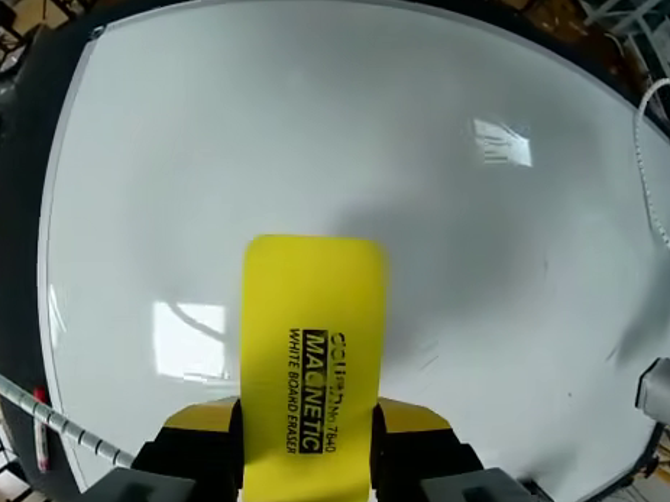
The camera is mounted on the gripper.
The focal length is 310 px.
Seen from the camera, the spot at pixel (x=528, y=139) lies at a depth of 8.5 inches.
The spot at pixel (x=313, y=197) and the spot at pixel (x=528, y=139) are 7.8 inches apart.
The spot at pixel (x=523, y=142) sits 8.5 inches from the camera.
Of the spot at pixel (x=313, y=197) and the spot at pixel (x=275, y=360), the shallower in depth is the spot at pixel (x=275, y=360).
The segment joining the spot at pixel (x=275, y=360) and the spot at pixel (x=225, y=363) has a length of 5.1 inches.
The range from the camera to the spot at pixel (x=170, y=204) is 7.7 inches.
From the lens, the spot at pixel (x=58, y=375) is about 7.0 inches away.
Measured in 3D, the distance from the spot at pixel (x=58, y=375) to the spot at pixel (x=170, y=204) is 8.1 inches.
